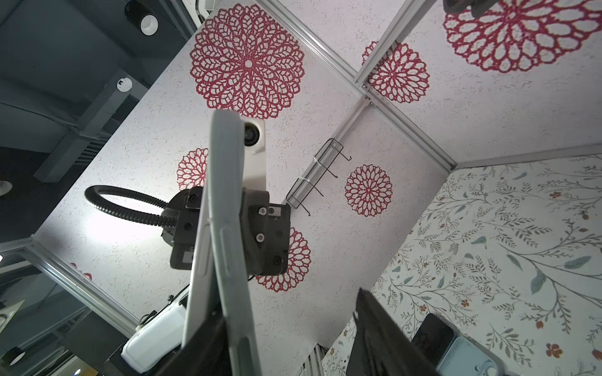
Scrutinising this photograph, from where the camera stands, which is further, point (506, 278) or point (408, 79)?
point (408, 79)

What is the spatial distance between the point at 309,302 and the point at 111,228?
68.2cm

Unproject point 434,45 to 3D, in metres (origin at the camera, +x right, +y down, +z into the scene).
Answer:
(0.299, -0.284, 0.465)

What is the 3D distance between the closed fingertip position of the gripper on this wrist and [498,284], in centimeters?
46.6

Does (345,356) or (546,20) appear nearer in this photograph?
(546,20)

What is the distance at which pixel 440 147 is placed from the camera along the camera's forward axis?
71.1cm

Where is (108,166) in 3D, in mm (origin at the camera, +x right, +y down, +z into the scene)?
(-614, -49, 676)

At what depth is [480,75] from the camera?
448 millimetres

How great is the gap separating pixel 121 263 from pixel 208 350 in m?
0.84

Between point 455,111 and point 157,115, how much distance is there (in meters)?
0.89

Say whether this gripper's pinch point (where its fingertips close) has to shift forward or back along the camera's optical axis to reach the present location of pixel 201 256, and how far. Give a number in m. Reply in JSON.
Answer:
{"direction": "back", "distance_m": 0.018}

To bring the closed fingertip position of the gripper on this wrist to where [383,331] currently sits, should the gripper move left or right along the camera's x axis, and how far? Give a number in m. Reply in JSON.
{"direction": "right", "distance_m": 0.029}

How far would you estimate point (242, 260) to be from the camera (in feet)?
0.27

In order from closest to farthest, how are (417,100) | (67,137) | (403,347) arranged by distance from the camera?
(403,347) < (417,100) < (67,137)

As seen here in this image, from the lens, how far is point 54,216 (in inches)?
26.23

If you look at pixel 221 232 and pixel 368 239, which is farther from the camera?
pixel 368 239

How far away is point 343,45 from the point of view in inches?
25.50

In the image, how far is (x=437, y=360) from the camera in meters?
0.37

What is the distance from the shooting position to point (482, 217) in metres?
0.48

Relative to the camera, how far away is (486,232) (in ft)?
1.49

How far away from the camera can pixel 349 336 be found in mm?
596

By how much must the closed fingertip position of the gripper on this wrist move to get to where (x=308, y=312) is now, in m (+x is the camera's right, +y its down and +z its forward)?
(0.030, 0.360, 0.616)

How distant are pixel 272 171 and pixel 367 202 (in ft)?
1.12

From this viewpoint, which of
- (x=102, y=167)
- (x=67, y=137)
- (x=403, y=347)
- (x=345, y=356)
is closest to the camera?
(x=403, y=347)

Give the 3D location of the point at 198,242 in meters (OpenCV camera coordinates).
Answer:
(-0.037, 0.021, 0.078)

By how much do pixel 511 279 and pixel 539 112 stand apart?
32.3 cm

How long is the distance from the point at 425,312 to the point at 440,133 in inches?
19.35
